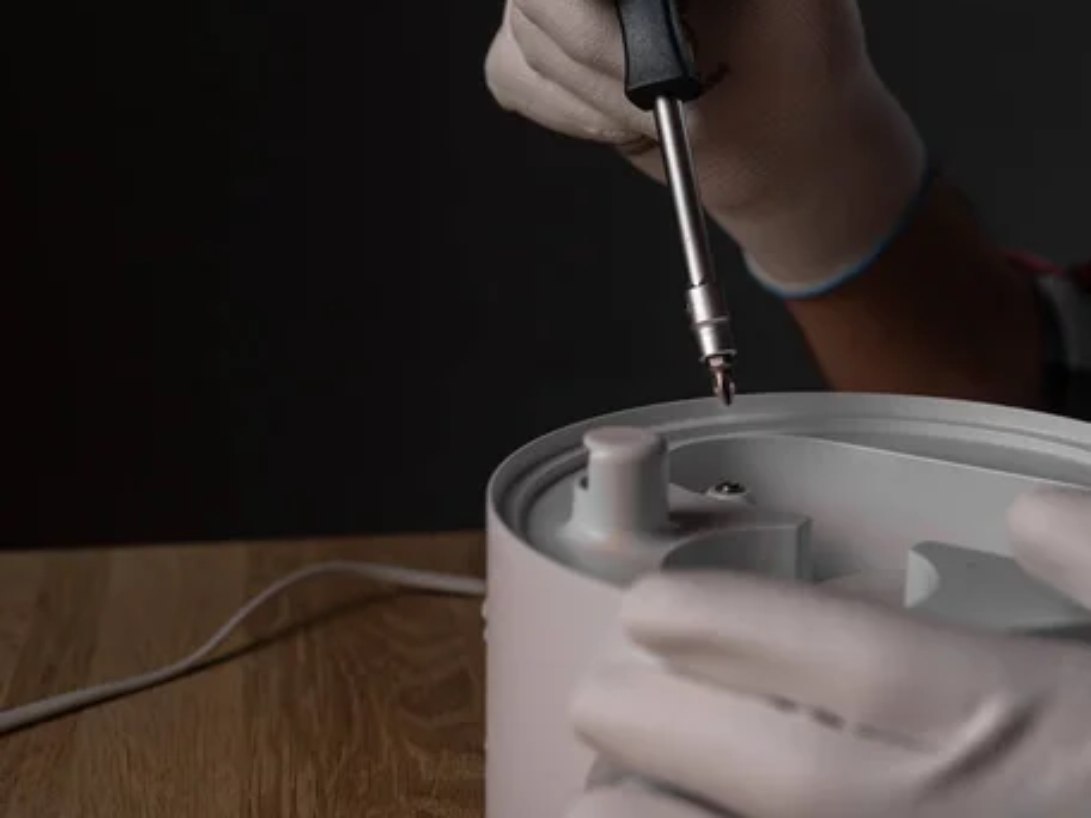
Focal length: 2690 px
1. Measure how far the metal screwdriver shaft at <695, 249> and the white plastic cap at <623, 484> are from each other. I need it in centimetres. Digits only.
11.8
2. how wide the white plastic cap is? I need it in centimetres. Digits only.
2.2
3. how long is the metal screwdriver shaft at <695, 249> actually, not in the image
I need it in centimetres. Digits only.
9.2
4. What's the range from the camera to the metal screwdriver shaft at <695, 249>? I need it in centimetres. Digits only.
80.2
